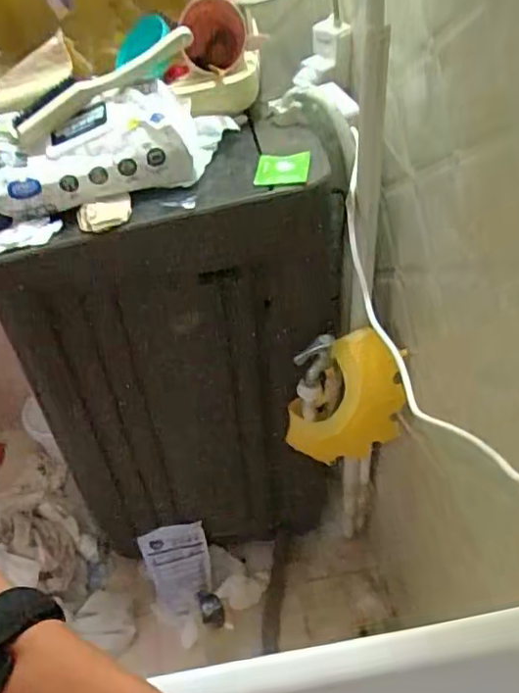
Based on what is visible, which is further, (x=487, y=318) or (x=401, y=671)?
(x=487, y=318)

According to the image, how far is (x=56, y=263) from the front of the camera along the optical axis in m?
0.81

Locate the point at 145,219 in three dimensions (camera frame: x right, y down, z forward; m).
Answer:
(-0.144, -0.158, 0.781)

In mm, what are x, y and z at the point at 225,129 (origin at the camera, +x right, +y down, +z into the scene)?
(-48, -293, 863)

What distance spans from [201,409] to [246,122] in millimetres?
478

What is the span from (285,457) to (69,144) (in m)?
0.68

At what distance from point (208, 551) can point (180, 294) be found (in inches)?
24.59

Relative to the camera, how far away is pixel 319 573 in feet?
4.42

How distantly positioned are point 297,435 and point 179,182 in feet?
1.42

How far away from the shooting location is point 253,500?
1248 mm

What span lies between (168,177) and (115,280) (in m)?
0.16

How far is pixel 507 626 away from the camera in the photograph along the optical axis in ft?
1.25

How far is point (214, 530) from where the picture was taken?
1282 millimetres

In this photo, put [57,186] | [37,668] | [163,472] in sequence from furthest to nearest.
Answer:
[163,472]
[57,186]
[37,668]

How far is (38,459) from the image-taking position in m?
1.52

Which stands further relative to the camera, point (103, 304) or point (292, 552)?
point (292, 552)

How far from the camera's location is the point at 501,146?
2.027ft

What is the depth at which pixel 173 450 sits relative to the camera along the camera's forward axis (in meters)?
1.15

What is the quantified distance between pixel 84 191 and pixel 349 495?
2.650ft

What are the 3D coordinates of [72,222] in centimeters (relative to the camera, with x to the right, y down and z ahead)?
(-23.6, -15.5, 78.1)

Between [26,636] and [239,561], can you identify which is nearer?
[26,636]

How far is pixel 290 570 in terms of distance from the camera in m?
1.35

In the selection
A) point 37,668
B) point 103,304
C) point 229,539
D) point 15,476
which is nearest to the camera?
point 37,668
